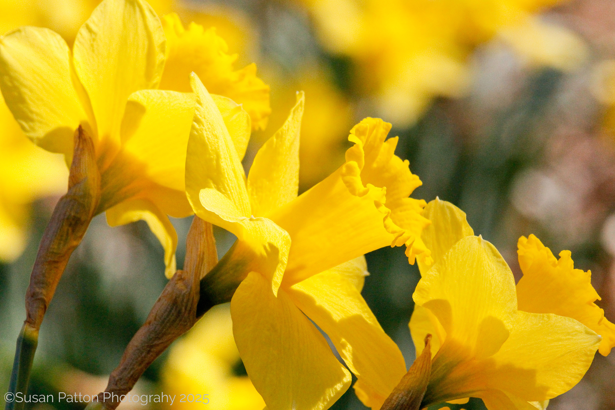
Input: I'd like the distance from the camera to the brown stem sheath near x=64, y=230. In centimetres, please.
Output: 18.7 cm
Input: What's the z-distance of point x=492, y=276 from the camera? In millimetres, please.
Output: 176 mm
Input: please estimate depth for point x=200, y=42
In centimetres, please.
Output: 22.1 cm
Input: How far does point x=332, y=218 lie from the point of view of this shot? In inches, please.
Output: 7.5 in
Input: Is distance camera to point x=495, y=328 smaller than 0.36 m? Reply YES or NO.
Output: YES
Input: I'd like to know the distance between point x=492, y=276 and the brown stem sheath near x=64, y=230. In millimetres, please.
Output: 102 mm
